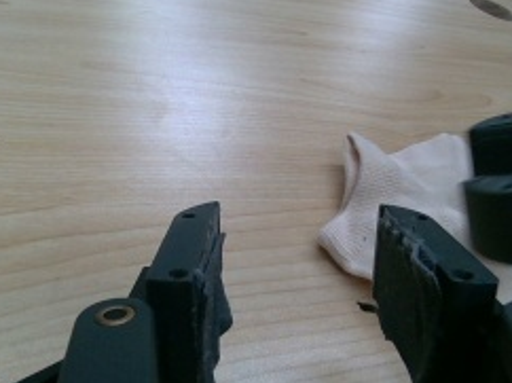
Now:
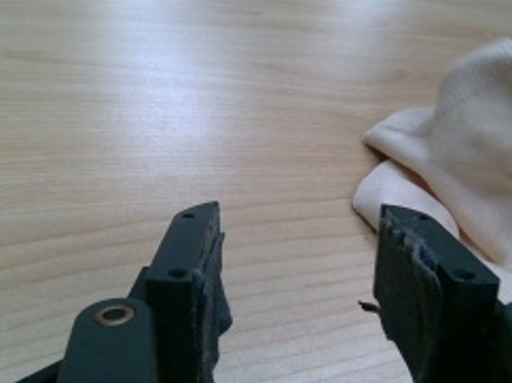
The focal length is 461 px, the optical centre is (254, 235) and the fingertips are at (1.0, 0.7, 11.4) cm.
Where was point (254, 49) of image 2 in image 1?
[299, 66]
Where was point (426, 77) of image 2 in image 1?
[461, 98]
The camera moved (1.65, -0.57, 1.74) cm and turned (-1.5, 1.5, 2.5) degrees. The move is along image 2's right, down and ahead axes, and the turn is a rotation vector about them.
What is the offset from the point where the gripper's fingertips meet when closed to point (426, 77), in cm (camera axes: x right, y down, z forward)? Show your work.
Match in image 1: (461, 98)
Lens distortion: small
Without the rotation = (461, 98) rotated by (1.5, -1.5, -2.5) degrees = (442, 78)
Shift in x = 442 − 426 = 16 px
Pixels from centre = 442 − 254 = 188 px
Depth = (focal length × move right − pixels from centre × move ahead) / shift = (461 × 1.65 − 188 × 1.74) / 16 = (760.65 − 327.12) / 16 = 433.53 / 16 = 27.1 cm
Right of the camera = (x − centre x) × depth / focal length = (426 − 254) × 27.1 / 461 = 10.1 cm
Down from the camera = (y − centre y) × depth / focal length = (77 − 235) × 27.1 / 461 = -9.3 cm
Offset = (right, down, depth) − fingertips = (10.1, -9.3, 27.1) − (1.0, 0.7, 11.4) = (9.1, -10.0, 15.7) cm
Would closing now pinch that exact spot? no
